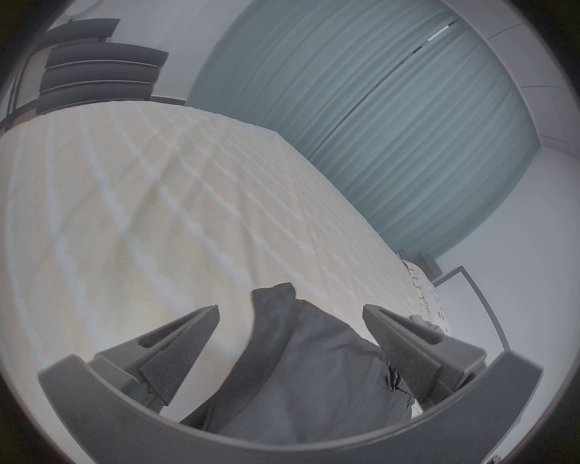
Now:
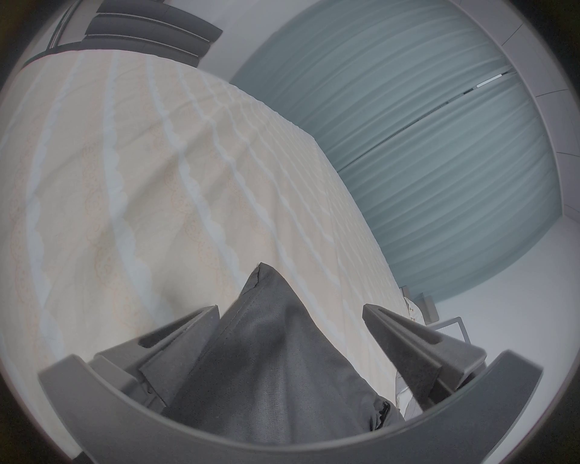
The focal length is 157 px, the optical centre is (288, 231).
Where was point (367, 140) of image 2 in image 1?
[329, 120]
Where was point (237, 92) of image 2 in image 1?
[193, 112]
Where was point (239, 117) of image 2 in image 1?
[199, 135]
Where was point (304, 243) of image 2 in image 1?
[273, 224]
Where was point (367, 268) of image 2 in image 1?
[349, 238]
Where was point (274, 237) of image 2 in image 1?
[244, 224]
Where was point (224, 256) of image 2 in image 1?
[205, 243]
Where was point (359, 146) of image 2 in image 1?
[323, 128]
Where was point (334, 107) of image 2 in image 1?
[291, 98]
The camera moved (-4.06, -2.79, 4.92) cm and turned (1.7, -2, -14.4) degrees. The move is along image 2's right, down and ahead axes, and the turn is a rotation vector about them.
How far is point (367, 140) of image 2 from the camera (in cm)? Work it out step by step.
Same point in image 1: (329, 120)
Lens distortion: too large to triangulate
Estimated depth ≈ 105.3 cm
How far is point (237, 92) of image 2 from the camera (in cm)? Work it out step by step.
Same point in image 1: (193, 112)
Lens distortion: too large to triangulate
Estimated depth ≈ 37.0 cm
